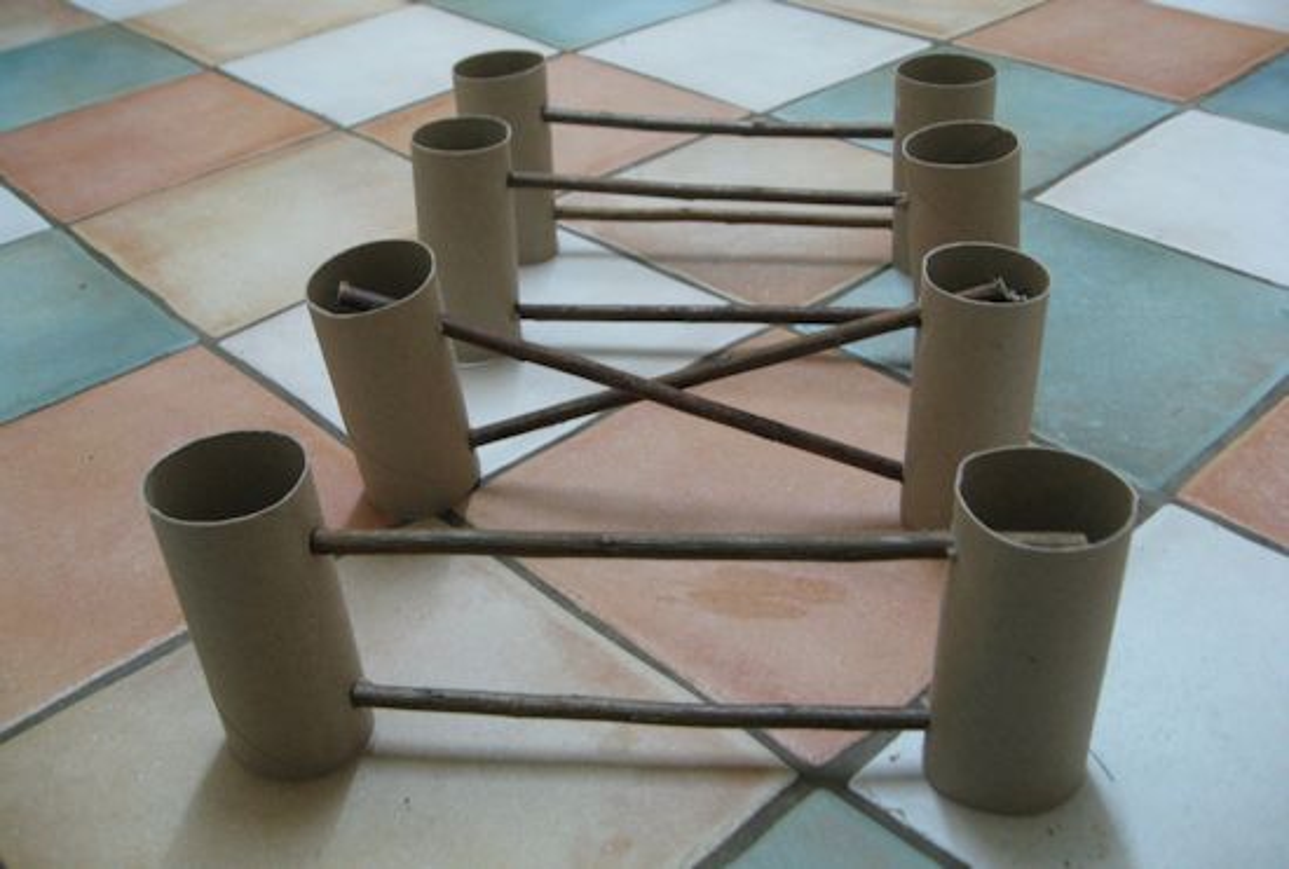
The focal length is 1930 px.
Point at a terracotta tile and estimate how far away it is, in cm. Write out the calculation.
Location: (741, 497)
Edges: (540, 455), (933, 628)
Apparent size = √((933 - 540)² + (628 - 455)²) = 429 px
Actual size ≈ 15.2 cm
Depth = focal length · actual size / apparent size = 1930 · 15.2 / 429 = 68.4 cm
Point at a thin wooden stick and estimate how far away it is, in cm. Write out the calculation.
Location: (636, 708)
Edges: (350, 699), (926, 722)
Apparent size = √((926 - 350)² + (722 - 699)²) = 576 px
Actual size ≈ 17.4 cm
Depth = focal length · actual size / apparent size = 1930 · 17.4 / 576 = 58.3 cm
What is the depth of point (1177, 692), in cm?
60.7
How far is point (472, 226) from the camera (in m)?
0.755
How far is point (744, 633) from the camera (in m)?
0.639
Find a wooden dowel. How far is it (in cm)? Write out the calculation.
Location: (643, 546)
Edges: (310, 542), (948, 546)
Apparent size = √((948 - 310)² + (546 - 542)²) = 638 px
Actual size ≈ 18.7 cm
Depth = focal length · actual size / apparent size = 1930 · 18.7 / 638 = 56.6 cm
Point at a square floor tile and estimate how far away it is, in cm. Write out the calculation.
Location: (523, 380)
Edges: (233, 352), (753, 329)
Apparent size = √((753 - 233)² + (352 - 329)²) = 521 px
Actual size ≈ 21.6 cm
Depth = focal length · actual size / apparent size = 1930 · 21.6 / 521 = 80.0 cm
